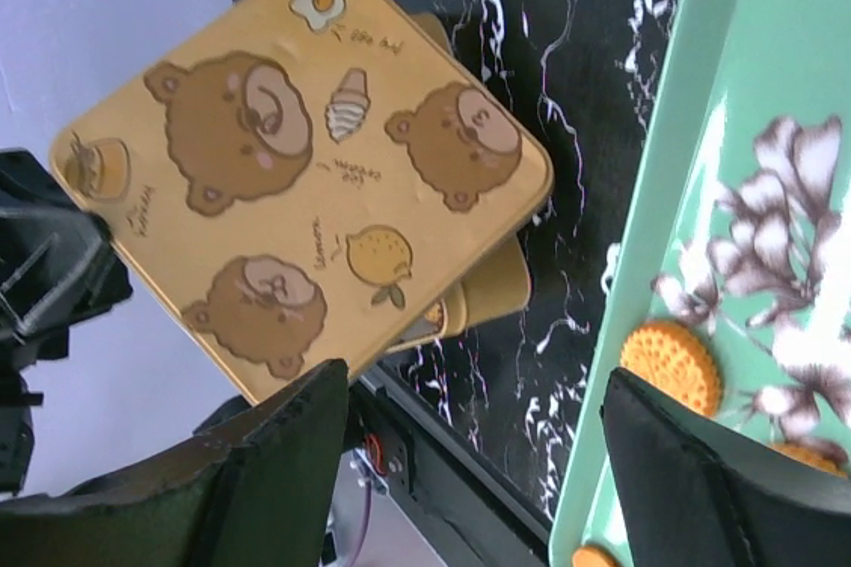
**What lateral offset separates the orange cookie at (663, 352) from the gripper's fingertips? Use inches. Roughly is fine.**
Maybe 3 in to the right.

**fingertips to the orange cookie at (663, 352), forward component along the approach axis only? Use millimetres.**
61 mm or so.

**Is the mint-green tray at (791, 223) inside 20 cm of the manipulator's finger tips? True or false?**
True.

